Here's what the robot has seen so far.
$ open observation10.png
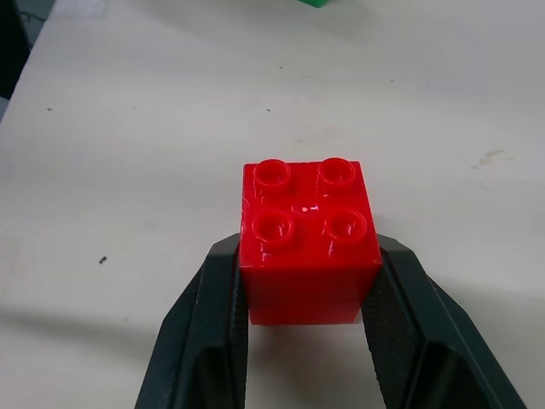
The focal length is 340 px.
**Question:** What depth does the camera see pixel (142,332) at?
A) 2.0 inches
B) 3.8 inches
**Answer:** B

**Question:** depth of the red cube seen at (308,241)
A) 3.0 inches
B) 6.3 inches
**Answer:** A

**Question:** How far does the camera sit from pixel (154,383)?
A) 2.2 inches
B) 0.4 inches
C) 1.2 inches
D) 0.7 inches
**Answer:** A

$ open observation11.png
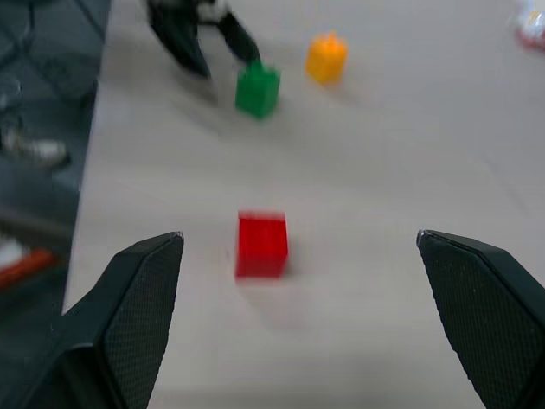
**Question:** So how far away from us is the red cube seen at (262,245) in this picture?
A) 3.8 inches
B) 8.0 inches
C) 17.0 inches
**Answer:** B

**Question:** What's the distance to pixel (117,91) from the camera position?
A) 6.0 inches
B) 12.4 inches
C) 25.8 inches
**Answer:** B

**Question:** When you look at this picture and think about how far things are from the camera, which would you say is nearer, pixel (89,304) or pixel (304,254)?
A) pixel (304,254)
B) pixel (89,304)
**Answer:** B

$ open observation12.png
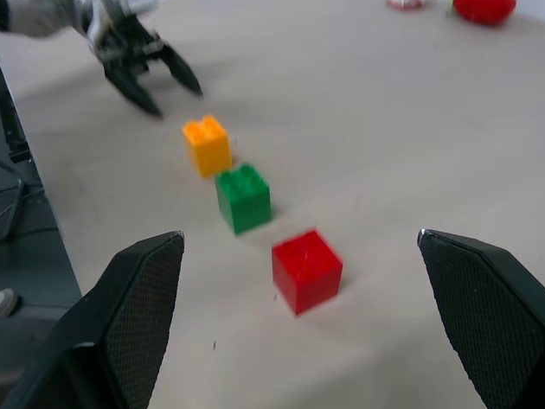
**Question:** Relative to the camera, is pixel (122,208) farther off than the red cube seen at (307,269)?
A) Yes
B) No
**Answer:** A

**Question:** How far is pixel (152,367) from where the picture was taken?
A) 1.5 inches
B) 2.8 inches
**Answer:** B

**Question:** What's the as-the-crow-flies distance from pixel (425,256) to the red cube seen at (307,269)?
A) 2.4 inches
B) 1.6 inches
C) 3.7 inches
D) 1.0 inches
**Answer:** C

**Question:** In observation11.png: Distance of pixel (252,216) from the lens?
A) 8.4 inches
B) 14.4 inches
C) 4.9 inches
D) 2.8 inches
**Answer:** A

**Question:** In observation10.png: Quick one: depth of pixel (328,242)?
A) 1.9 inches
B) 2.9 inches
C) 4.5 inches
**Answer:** B

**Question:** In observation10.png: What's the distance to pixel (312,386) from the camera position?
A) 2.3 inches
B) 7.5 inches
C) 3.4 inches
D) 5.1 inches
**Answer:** C

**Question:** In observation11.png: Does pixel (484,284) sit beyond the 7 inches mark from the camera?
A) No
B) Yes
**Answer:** A

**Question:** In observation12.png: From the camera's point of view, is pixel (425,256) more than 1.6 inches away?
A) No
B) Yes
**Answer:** B

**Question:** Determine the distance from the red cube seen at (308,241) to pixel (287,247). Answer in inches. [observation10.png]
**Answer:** 0.2 inches

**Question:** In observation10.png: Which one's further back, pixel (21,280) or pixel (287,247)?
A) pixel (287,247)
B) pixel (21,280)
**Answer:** B

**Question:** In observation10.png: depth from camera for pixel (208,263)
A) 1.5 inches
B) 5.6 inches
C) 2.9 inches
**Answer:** C

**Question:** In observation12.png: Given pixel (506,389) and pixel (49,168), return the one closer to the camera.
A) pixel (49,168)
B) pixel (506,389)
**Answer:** B

